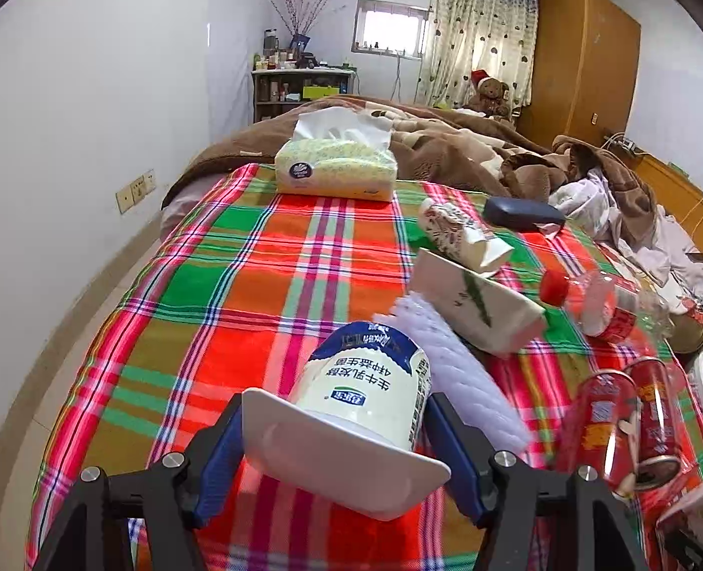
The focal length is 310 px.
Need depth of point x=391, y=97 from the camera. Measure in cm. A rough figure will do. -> 222
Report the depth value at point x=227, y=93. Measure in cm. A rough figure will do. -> 153
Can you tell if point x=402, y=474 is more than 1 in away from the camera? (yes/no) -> Yes.
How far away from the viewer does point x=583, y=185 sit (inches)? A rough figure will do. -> 24
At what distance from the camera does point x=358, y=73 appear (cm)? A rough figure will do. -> 213
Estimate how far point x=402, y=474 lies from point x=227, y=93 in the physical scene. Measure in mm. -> 2071
